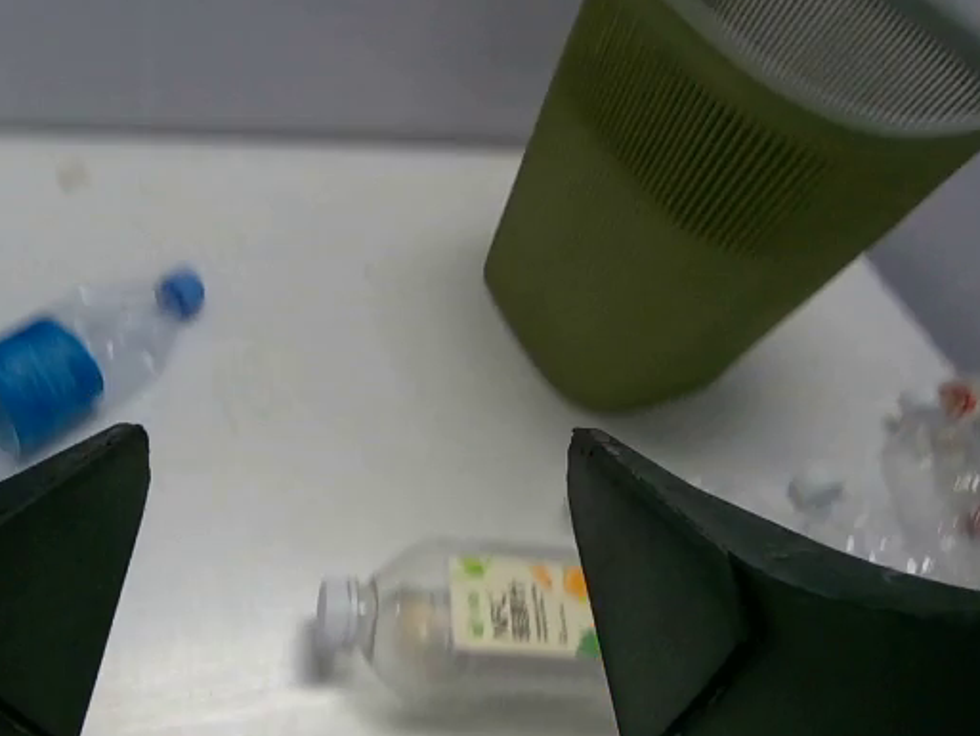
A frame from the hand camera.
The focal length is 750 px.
Query: How far must you still advance to be level with the orange-green labelled bottle at (484, 629)? (in mm)
Result: About 58 mm.
Query: How should I move, left or right, to get my gripper in line with the orange-green labelled bottle at (484, 629)?
Result: Right, I think.
